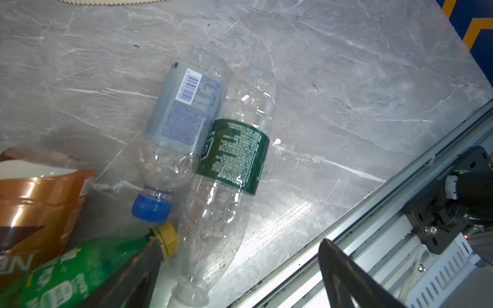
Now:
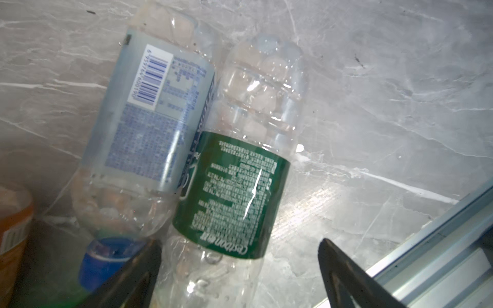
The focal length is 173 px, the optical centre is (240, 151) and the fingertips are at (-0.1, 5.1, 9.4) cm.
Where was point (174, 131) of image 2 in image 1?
[202, 117]
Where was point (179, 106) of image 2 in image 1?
[205, 103]
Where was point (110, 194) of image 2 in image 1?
[163, 153]
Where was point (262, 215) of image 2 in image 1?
[253, 166]
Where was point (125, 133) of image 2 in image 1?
[173, 117]
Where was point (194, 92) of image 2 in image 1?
[213, 96]
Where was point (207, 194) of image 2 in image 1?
[221, 151]
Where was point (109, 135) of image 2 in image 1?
[164, 117]
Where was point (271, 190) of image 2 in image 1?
[258, 151]
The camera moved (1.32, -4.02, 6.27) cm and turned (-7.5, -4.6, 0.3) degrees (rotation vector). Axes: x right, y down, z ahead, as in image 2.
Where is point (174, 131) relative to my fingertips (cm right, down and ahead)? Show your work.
Same point in image 1: (202, 117)
Lens distortion: small
Without the rotation = (202, 117) rotated by (7.5, 4.6, -0.3) degrees = (215, 94)
Disparity in x = 215 - 174 = 41 px
Pixels from centre = 215 - 240 = -25 px
Depth = (focal length * move right - pixels from centre * move ahead) / disparity = (173 * 1.32 - (-25) * 6.27) / 41 = (228.36 - (-156.75)) / 41 = 385.11 / 41 = 9.4 cm
Right of the camera = (x - centre x) * depth / focal length = (174 - 240) * 9.4 / 173 = -3.6 cm
Down from the camera = (y - centre y) * depth / focal length = (131 - 151) * 9.4 / 173 = -1.1 cm
Offset = (right, down, depth) - fingertips = (-3.6, -1.1, 9.4) - (-0.1, 5.1, 9.4) = (-3.5, -6.2, 0.0) cm
Between the fingers? no
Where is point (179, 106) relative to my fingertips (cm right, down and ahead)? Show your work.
Same point in image 1: (205, 103)
Lens distortion: small
Without the rotation = (205, 103) rotated by (7.5, 4.6, -0.3) degrees = (218, 79)
Disparity in x = 218 - 179 = 39 px
Pixels from centre = 218 - 240 = -22 px
Depth = (focal length * move right - pixels from centre * move ahead) / disparity = (173 * 1.32 - (-22) * 6.27) / 39 = (228.36 - (-137.94)) / 39 = 366.3 / 39 = 9.4 cm
Right of the camera = (x - centre x) * depth / focal length = (179 - 240) * 9.4 / 173 = -3.3 cm
Down from the camera = (y - centre y) * depth / focal length = (106 - 151) * 9.4 / 173 = -2.4 cm
Offset = (right, down, depth) - fingertips = (-3.3, -2.4, 9.4) - (-0.1, 5.1, 9.4) = (-3.2, -7.5, 0.0) cm
Between the fingers? no
